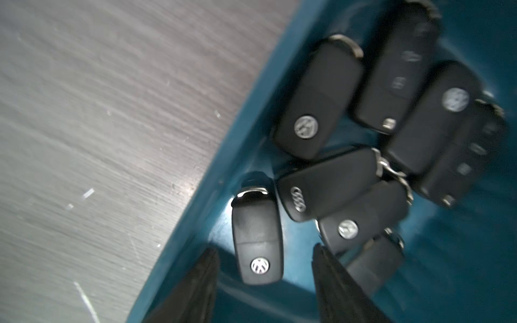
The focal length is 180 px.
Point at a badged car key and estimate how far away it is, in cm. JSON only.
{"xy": [257, 238], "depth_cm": 11.5}
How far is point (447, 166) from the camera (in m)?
0.111
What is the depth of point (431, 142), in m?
0.107
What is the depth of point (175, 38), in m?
0.107
